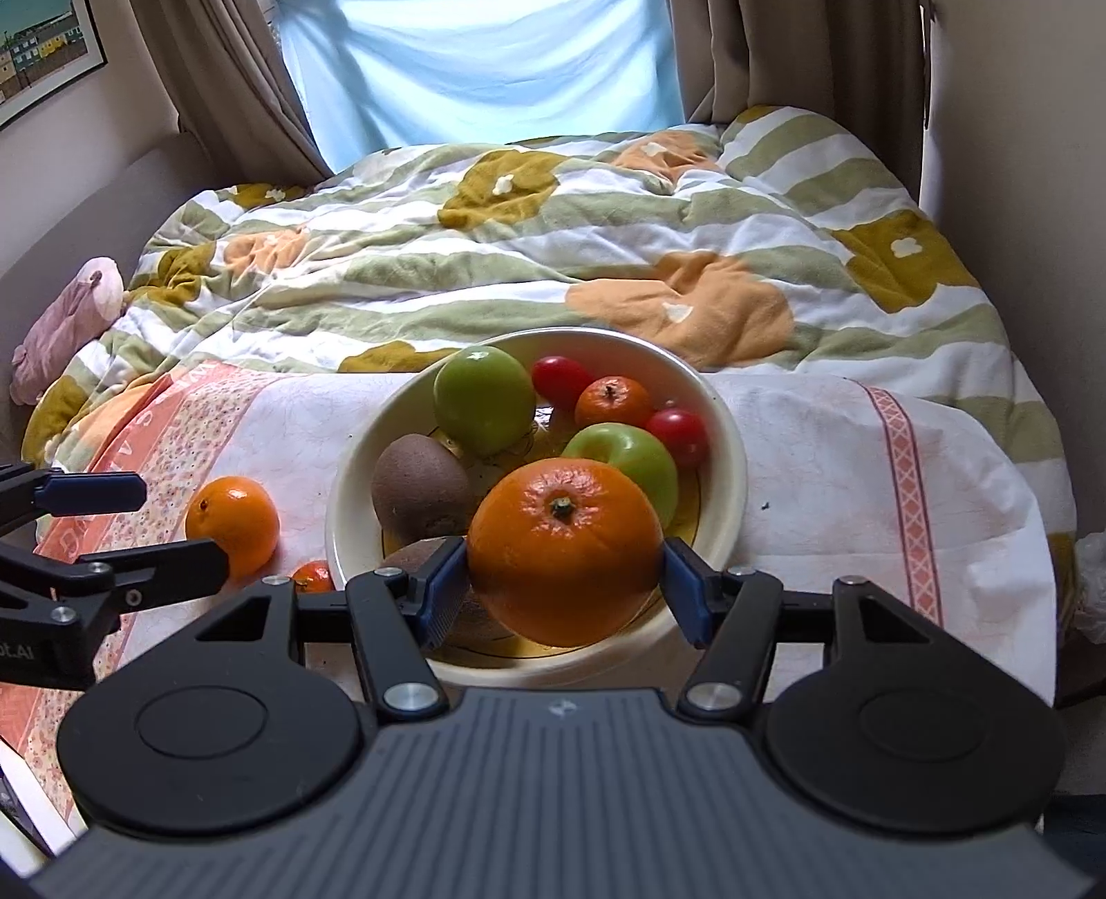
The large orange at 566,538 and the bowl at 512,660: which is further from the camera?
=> the bowl
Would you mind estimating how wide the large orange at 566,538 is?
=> 0.049 m
